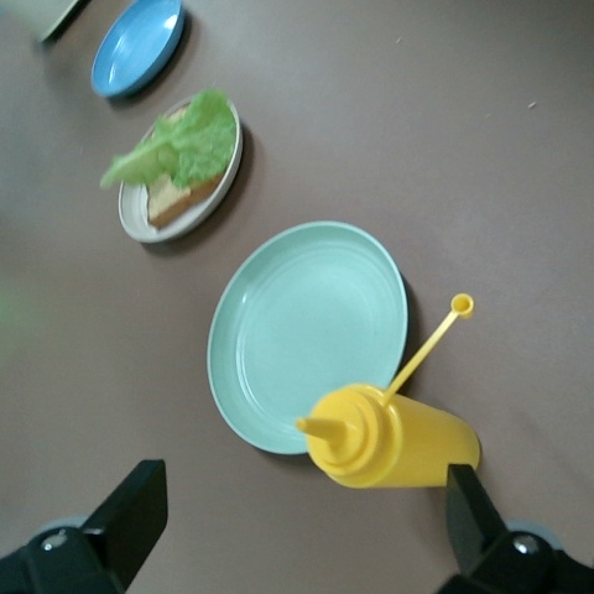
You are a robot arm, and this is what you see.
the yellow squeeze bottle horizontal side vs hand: right
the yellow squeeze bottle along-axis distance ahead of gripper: 4.2 cm
